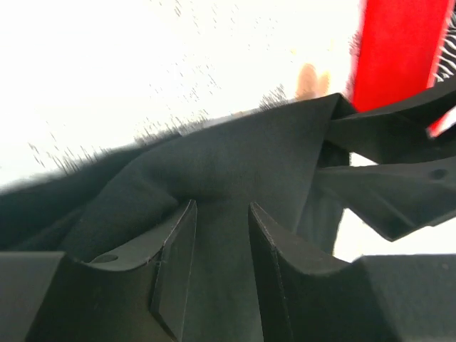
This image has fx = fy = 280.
If the hand keeps moving straight where it points, how far until the fingertips are level with the black cloth at x=258, y=158 in cm? Answer in a sentence.
Depth-wise, along the approach, the black cloth at x=258, y=158 lies in front of the fingers by 4.9 cm.
Is the gripper currently to the right of the black cloth at x=258, y=158, so that it must move left? (yes/no)
No
